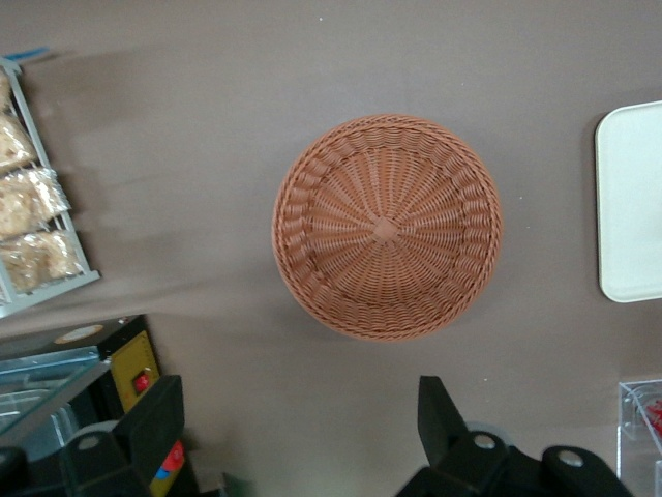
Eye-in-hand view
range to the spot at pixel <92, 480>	3in
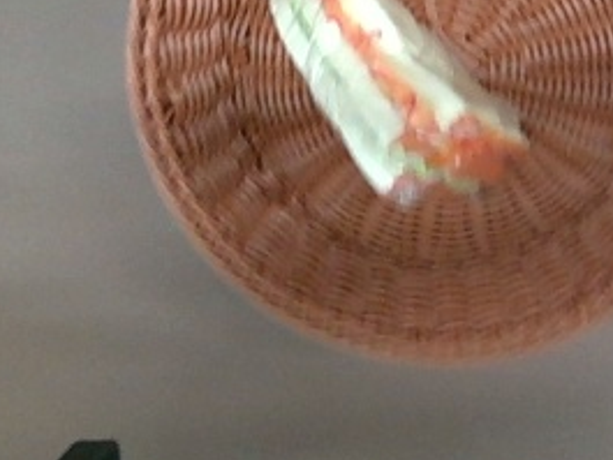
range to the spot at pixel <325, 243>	19in
